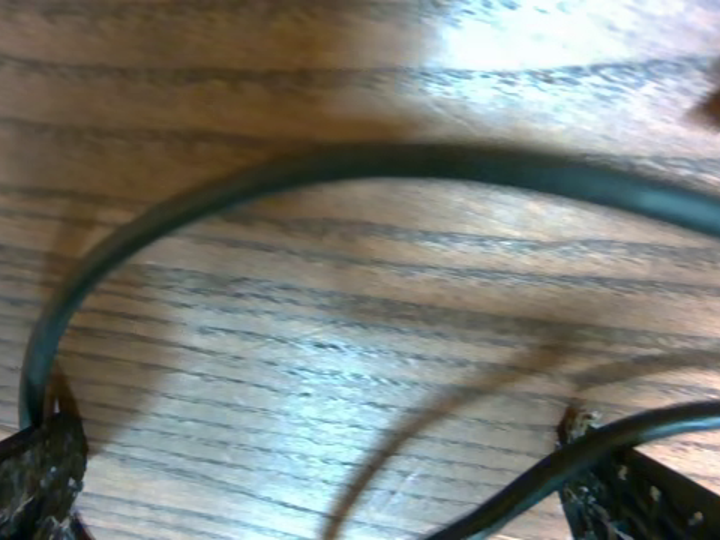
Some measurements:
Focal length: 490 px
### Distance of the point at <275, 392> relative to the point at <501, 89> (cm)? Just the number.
6.4

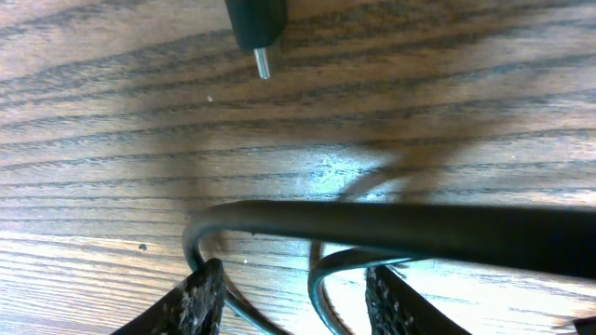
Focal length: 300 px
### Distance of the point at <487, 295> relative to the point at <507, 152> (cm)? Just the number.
5.5

